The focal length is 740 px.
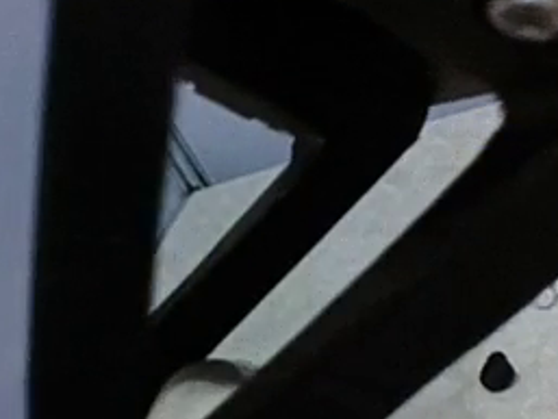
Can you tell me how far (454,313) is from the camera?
0.063 metres

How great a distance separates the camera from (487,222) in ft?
0.199

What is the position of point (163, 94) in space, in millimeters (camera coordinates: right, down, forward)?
(-8, -8, 53)

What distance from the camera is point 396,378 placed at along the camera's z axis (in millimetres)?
64

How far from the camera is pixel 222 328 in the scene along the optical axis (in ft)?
0.389

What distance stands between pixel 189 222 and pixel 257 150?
0.149m

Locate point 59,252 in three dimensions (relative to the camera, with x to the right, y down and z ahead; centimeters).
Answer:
(-1.7, 0.3, 5.5)

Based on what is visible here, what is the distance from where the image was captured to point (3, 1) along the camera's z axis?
814mm

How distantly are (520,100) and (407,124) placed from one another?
0.206 ft

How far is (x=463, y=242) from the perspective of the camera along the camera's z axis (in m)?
0.061

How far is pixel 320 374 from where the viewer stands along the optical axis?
2.46 inches

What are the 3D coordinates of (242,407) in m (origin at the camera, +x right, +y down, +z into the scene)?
(-0.003, 0.017, 0.063)

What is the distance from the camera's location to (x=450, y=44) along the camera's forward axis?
60 millimetres

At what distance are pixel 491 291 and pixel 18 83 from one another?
32.37 inches

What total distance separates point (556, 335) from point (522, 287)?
0.426m

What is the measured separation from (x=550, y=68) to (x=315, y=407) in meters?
0.035

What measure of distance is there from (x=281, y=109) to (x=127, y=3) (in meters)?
0.068

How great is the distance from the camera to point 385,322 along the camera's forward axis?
62 mm
